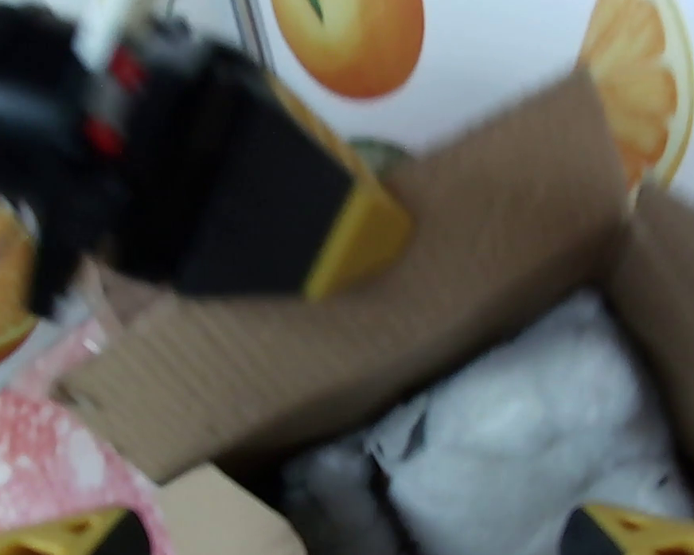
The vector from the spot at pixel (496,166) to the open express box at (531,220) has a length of 1.0 in.
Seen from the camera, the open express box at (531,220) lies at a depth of 6.9 in.
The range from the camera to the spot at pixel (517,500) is 7.4 in.
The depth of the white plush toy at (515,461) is 7.6 in.
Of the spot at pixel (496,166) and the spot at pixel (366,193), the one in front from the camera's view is the spot at pixel (366,193).
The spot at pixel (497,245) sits 7.0 in from the camera.
